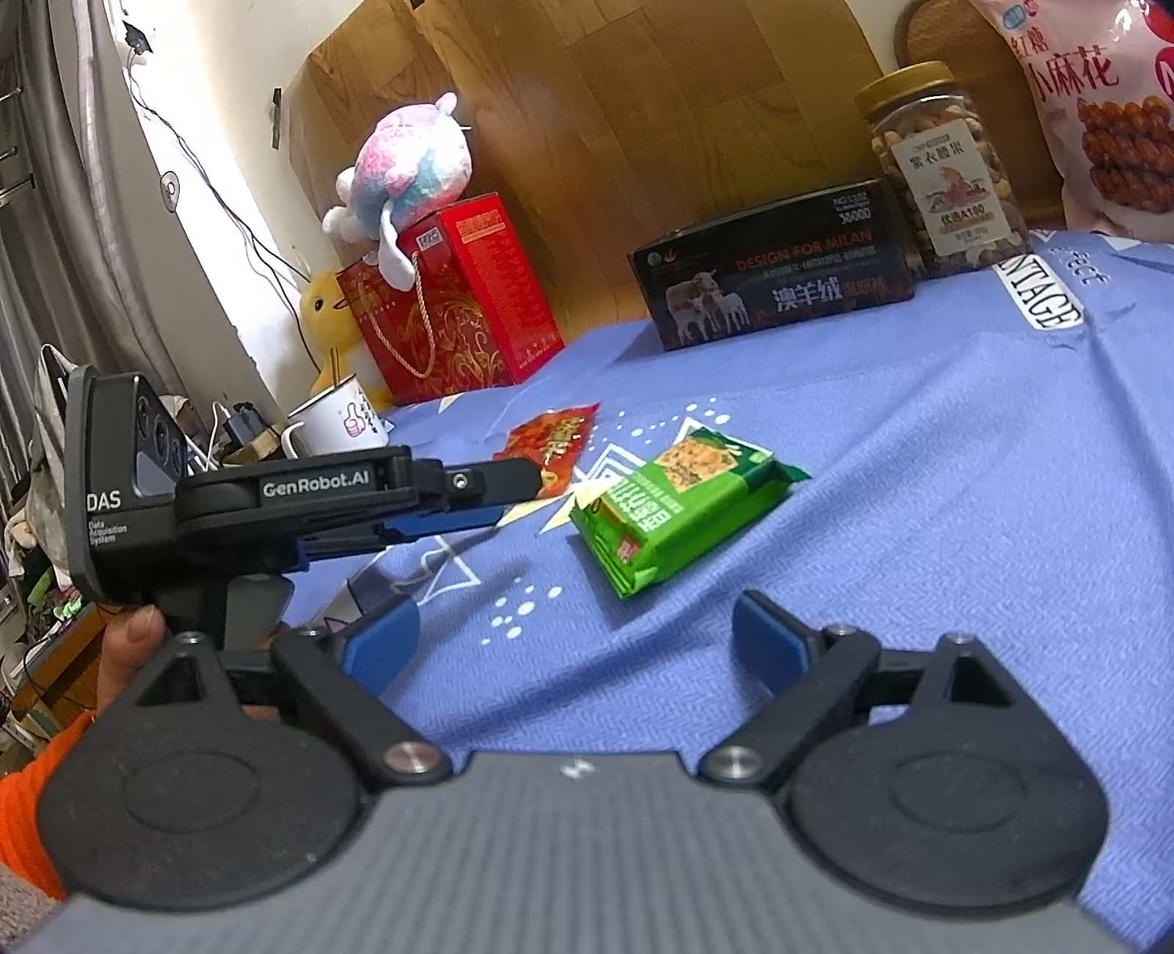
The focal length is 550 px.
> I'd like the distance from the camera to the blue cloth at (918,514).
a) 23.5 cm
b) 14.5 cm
b
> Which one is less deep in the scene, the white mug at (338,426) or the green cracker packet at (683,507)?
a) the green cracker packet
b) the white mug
a
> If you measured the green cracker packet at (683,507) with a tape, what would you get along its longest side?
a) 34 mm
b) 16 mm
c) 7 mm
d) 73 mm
d
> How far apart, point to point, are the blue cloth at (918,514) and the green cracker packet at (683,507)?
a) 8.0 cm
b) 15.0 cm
a
